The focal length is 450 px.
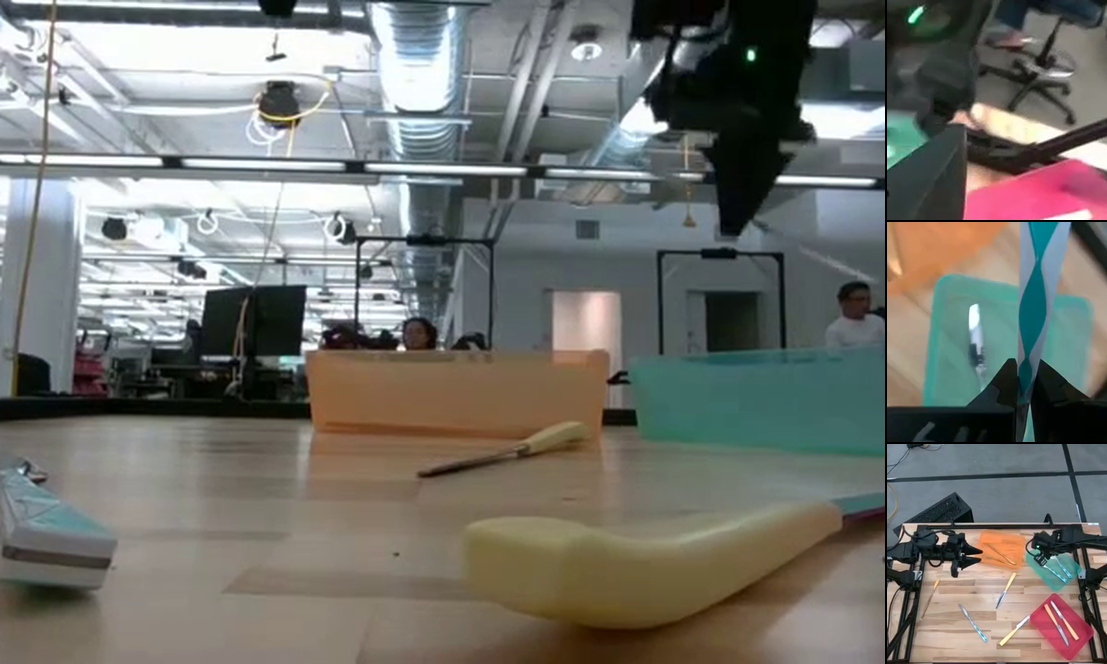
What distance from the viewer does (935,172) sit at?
80 mm

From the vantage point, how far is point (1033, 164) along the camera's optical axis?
709mm

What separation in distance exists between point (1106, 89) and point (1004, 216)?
9.447 feet

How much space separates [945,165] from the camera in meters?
0.08

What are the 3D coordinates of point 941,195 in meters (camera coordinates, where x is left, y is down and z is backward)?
(0.010, 0.015, -0.080)

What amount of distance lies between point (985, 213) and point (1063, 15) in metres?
2.02

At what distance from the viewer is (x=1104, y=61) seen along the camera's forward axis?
3901mm

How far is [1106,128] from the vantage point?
2.224ft

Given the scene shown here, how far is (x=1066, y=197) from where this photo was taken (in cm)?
71.5

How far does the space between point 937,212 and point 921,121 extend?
589 mm

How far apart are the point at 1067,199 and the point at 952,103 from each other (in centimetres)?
23.8

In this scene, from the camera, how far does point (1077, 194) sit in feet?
2.37

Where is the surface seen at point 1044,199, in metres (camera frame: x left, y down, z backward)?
(-0.072, 0.135, -0.690)

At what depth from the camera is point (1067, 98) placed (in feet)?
9.85

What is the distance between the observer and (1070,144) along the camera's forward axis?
692 millimetres

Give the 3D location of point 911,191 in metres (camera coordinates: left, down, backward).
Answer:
(0.014, 0.013, -0.073)
